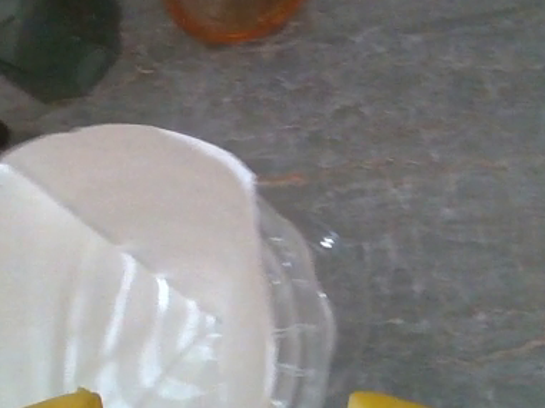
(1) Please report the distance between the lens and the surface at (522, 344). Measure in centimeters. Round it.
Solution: 31 cm
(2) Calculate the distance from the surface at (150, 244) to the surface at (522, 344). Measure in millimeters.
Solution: 225 mm
